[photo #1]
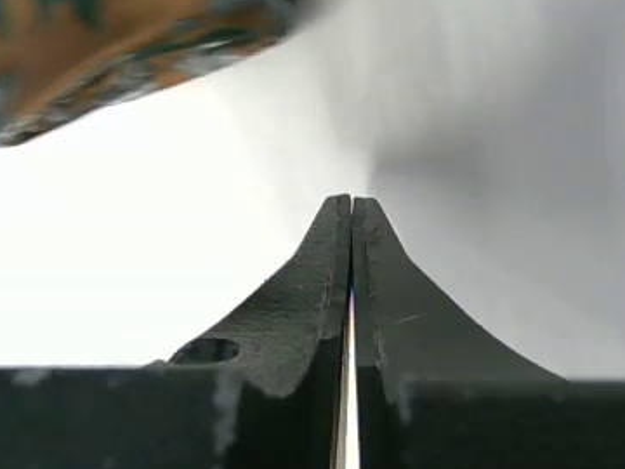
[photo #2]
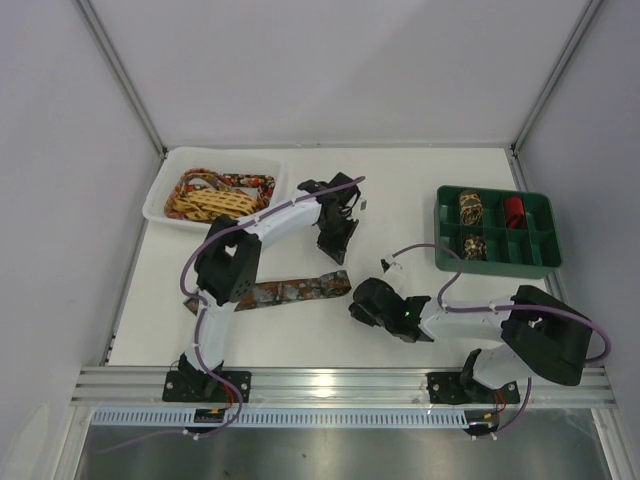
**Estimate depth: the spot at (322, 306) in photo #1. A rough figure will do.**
Seen from the camera, the spot at (322, 306) in photo #1 lies at a depth of 4 in.

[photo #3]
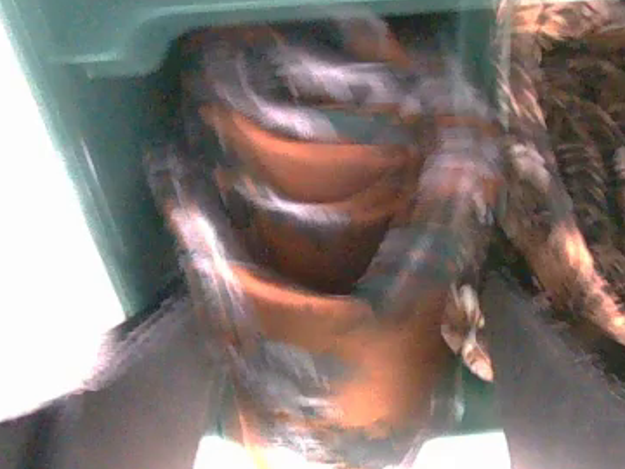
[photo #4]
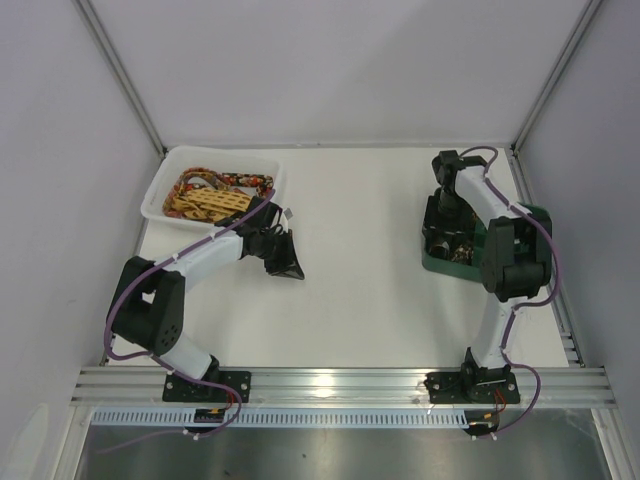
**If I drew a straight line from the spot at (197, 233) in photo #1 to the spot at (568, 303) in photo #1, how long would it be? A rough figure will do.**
The estimated distance from the spot at (568, 303) in photo #1 to the spot at (197, 233) in photo #1 is 4 in.

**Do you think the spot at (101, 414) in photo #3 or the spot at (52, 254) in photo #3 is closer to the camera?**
Comparing the spot at (101, 414) in photo #3 with the spot at (52, 254) in photo #3, the nearer to the camera is the spot at (101, 414) in photo #3.

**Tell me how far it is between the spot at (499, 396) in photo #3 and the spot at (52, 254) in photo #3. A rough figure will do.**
The 3D distance between the spot at (499, 396) in photo #3 and the spot at (52, 254) in photo #3 comes to 7 in.

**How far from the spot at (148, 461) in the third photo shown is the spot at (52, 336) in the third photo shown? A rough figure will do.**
As the crow flies, the spot at (52, 336) in the third photo shown to the spot at (148, 461) in the third photo shown is 7 in.

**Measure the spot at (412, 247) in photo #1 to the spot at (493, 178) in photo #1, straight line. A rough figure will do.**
From the spot at (412, 247) in photo #1 to the spot at (493, 178) in photo #1 it is 1 in.

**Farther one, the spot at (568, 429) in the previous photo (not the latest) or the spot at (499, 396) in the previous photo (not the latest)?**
Of the spot at (568, 429) in the previous photo (not the latest) and the spot at (499, 396) in the previous photo (not the latest), the more remote from the camera is the spot at (499, 396) in the previous photo (not the latest).

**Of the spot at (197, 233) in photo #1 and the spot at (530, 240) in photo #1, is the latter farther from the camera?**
No

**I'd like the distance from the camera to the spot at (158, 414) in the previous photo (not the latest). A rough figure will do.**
Relative to the camera, the spot at (158, 414) in the previous photo (not the latest) sits at a depth of 4 in.

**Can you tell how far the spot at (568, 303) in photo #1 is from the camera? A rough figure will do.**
The distance from the camera to the spot at (568, 303) in photo #1 is 6 in.

